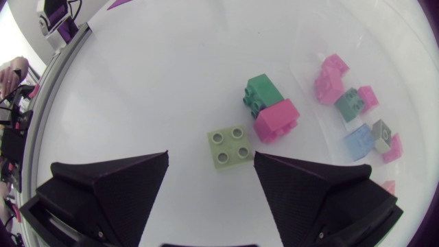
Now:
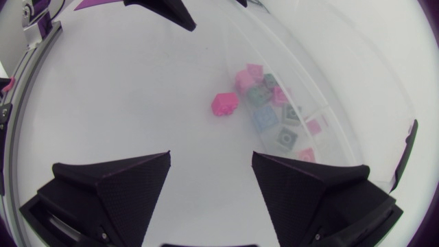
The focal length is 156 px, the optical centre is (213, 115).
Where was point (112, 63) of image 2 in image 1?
[132, 61]
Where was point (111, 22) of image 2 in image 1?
[140, 15]
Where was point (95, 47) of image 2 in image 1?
[117, 45]
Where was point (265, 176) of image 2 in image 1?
on the gripper
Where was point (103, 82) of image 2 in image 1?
[117, 86]
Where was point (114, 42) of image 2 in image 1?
[139, 36]
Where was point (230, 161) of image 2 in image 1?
hidden
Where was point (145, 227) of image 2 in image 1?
on the gripper
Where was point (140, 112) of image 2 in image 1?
[153, 128]
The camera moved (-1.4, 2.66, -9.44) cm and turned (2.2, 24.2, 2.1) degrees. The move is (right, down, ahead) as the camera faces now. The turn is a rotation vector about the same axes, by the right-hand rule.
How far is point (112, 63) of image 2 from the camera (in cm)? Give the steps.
Same point in image 1: (132, 61)
Lens distortion: too large to triangulate
Depth by eye ≈ 23.2 cm
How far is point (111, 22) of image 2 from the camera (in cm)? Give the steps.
Same point in image 1: (140, 15)
Lens distortion: too large to triangulate
Depth by eye ≈ 29.0 cm
